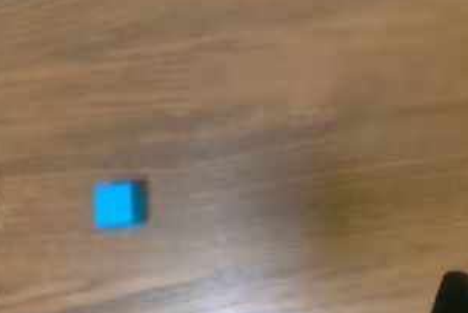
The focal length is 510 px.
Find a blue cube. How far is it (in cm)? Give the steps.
Position in the image: (119, 195)
Opposite edges: (94, 205), (147, 205)
Size in pixels = 147 - 94 = 53 px
Real size: about 3.5 cm
Depth = focal length * real size / size in pixels = 510 * 3.5 / 53 = 33.7 cm
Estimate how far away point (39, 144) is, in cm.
37.5
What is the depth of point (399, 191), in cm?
30.4
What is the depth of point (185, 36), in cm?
36.3
